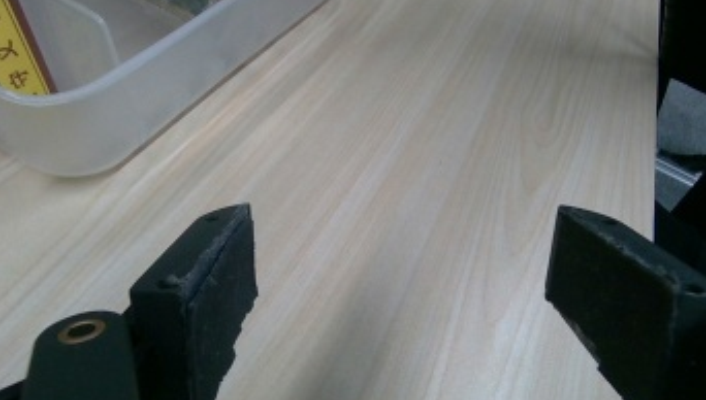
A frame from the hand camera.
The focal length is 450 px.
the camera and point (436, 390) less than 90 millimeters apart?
no
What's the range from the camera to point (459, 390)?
162 millimeters
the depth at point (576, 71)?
302 millimeters
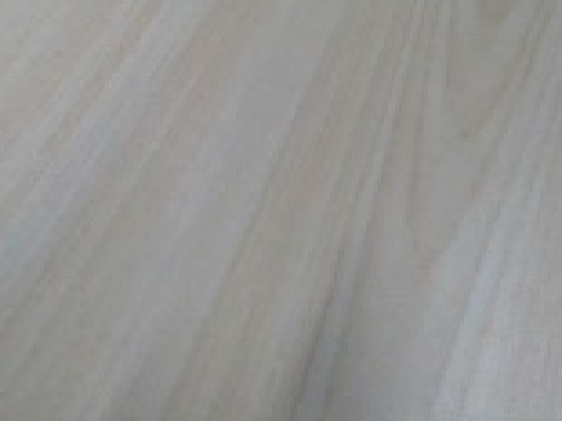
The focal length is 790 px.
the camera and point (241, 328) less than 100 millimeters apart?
no
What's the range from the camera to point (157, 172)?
167 millimeters
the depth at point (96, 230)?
156 millimeters
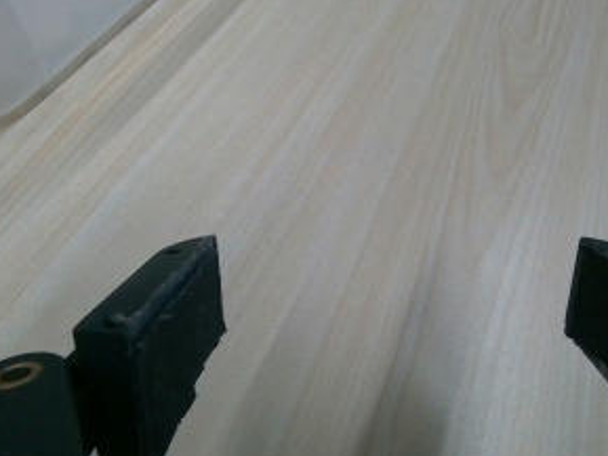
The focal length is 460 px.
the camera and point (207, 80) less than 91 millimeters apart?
no
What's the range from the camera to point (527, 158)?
178 millimeters
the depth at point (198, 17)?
203 millimeters
